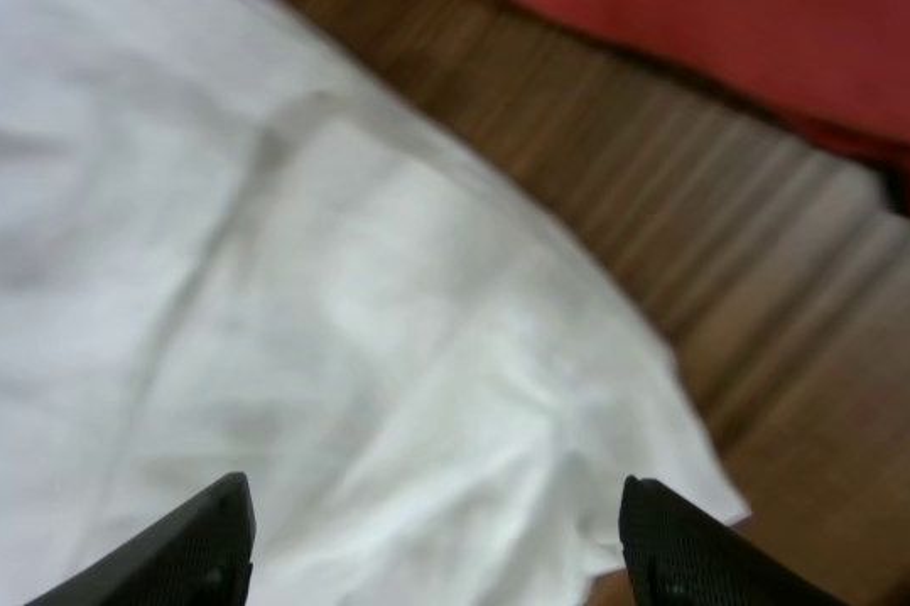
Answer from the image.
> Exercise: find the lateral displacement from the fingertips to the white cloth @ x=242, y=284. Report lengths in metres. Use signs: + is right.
-0.061
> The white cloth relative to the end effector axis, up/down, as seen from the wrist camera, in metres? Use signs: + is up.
+0.008
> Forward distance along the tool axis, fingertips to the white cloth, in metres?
0.077
